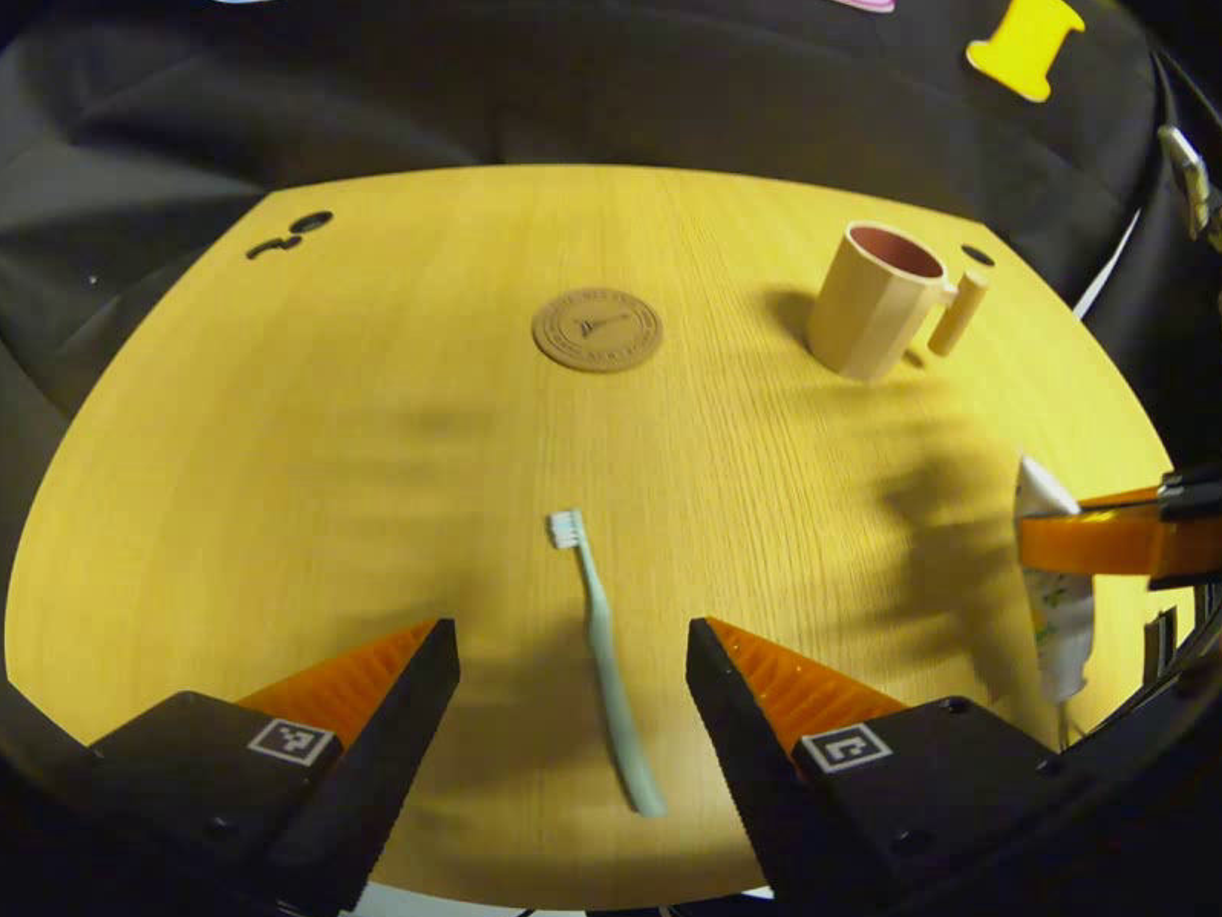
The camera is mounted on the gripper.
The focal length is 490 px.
Of the two sideways gaps around the cup, is the gap to the left border the smaller one? no
If you stood opposite the camera facing the lens, which side is the cup on, right or left? left
